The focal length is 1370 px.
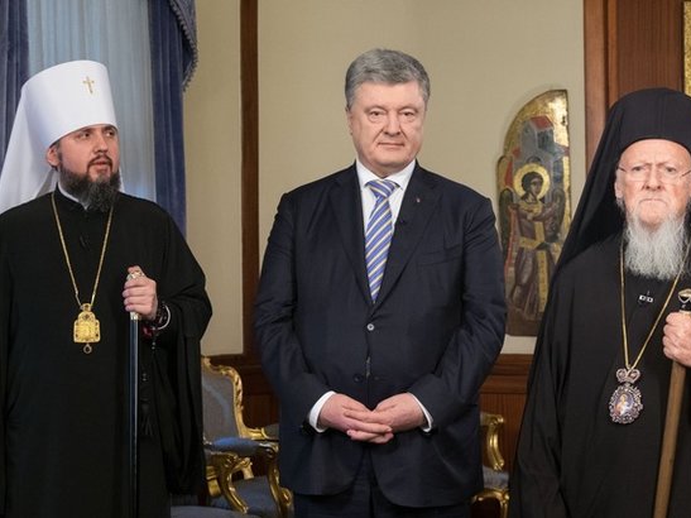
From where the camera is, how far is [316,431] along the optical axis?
3.97m

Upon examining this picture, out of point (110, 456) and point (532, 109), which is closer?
point (110, 456)

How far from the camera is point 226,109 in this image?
7.65 metres

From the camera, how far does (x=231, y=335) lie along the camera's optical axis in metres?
7.68

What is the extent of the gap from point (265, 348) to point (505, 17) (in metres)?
4.33

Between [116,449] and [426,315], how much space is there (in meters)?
1.04

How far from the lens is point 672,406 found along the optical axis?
11.9ft

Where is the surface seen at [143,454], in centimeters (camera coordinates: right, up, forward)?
(-61, -59, 417)

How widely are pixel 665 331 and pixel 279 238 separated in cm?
124

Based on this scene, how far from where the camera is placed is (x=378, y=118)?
4.07m

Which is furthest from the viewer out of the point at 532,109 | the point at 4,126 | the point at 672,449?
the point at 532,109

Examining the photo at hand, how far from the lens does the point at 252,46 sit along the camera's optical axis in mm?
7813

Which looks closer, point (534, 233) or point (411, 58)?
point (411, 58)

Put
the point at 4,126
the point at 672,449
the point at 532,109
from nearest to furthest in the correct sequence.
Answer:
1. the point at 672,449
2. the point at 4,126
3. the point at 532,109

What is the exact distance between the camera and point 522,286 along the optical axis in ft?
25.8

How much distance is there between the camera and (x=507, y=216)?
7.90 metres

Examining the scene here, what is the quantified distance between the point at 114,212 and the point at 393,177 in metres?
0.92

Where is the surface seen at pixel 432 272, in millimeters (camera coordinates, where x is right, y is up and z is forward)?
(258, -39, 4054)

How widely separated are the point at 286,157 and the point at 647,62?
7.01ft

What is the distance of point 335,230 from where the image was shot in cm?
418

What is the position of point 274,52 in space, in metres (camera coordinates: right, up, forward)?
(-0.41, 1.19, 7.93)

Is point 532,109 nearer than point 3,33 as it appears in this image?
No

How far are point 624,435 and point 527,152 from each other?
13.8 feet
